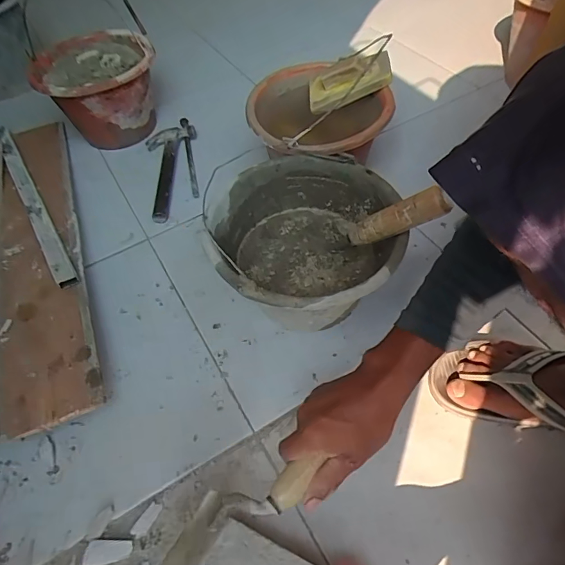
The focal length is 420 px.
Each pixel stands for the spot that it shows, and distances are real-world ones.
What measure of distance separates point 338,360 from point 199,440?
0.210m

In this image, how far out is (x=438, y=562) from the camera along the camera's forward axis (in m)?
0.446

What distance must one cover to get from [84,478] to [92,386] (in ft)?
0.361

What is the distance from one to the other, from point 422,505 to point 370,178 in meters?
0.407

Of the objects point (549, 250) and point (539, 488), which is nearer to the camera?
point (549, 250)

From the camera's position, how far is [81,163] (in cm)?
91.7

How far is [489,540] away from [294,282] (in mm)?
367

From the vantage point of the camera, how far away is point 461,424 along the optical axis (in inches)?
20.55

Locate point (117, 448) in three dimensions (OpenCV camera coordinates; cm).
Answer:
(-20.9, 21.1, 53.2)

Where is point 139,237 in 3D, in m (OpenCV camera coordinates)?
(-0.258, -0.080, 0.753)

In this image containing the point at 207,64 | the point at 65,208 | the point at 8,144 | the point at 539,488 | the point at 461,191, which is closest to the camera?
the point at 461,191

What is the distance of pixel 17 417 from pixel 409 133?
0.855m

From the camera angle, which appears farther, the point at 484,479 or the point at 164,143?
the point at 164,143

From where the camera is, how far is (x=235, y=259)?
0.604 meters

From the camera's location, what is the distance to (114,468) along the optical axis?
20.42 inches

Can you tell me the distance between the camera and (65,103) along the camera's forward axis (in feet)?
2.646

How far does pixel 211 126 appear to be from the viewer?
1.226 meters

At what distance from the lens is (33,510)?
497 mm

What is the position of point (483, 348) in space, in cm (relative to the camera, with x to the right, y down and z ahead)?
(26.7, 8.8, 55.7)

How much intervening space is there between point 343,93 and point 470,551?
2.185 ft

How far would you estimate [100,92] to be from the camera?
2.603 ft

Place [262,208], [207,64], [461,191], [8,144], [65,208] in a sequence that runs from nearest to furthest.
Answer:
[461,191] < [262,208] < [65,208] < [8,144] < [207,64]

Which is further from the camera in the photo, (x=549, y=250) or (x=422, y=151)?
(x=422, y=151)
